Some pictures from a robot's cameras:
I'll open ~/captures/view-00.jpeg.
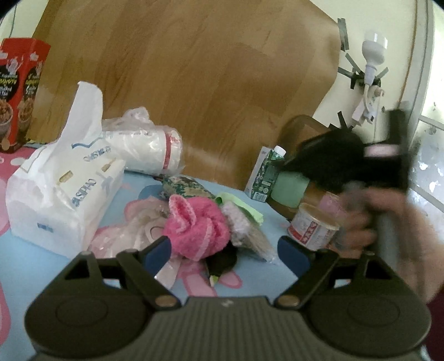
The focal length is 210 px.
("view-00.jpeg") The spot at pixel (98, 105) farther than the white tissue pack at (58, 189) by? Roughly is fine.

7 centimetres

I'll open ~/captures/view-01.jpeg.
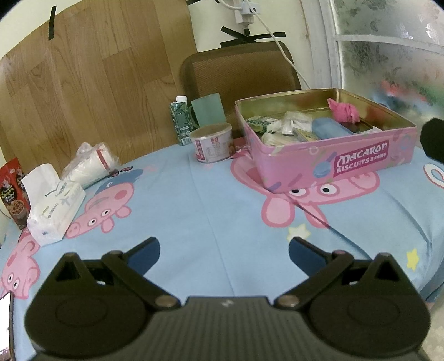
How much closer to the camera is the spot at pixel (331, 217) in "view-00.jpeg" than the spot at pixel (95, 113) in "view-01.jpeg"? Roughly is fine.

11 centimetres

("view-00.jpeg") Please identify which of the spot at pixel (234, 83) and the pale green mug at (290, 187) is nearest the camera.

The spot at pixel (234, 83)

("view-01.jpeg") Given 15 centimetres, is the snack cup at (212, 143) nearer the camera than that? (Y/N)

N

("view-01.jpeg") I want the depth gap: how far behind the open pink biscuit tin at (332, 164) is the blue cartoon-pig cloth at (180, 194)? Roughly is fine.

7 centimetres

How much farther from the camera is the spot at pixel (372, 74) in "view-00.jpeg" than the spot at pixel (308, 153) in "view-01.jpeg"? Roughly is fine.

14 centimetres

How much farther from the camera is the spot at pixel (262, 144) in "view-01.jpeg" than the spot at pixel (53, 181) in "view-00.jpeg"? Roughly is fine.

13 centimetres

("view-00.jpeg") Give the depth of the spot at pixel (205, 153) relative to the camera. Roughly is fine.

45 centimetres

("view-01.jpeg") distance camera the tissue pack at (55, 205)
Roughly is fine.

29 centimetres

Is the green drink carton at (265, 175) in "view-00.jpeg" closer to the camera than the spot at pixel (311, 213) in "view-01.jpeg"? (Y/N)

N

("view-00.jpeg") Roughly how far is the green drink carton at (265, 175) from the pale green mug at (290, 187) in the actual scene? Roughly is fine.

8 centimetres

